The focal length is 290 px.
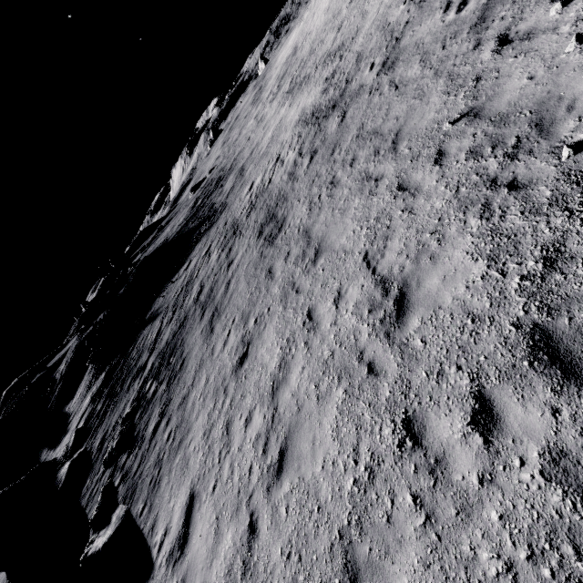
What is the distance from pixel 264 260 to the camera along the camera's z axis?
41.3 feet

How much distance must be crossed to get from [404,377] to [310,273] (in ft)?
15.7

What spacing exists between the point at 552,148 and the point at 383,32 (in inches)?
562

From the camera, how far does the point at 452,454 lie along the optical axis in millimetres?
3939

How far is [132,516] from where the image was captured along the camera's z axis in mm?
10219

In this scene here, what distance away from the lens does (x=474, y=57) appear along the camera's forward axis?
25.5ft

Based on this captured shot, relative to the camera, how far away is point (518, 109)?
5.82m

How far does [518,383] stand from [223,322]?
10.7 meters

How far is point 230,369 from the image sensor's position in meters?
10.2

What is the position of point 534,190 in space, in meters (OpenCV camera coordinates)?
(3.99, -1.66, 4.80)

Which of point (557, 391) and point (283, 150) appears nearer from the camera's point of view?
point (557, 391)

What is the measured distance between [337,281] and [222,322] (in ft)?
21.9

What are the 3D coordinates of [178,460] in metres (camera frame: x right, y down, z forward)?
(-3.79, 5.70, 9.83)

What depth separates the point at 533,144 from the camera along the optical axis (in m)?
5.21

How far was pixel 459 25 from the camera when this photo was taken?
9117 mm

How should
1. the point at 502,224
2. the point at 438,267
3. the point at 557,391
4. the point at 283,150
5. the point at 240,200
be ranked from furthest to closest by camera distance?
the point at 240,200, the point at 283,150, the point at 438,267, the point at 502,224, the point at 557,391

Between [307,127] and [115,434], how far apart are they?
20.5 meters

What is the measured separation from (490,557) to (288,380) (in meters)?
4.83

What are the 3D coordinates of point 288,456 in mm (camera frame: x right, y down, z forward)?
(-68, 3509, 6188)

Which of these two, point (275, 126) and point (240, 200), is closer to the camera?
point (240, 200)

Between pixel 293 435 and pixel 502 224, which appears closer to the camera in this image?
pixel 502 224

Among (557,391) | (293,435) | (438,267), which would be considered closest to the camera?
(557,391)

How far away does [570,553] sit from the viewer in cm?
281
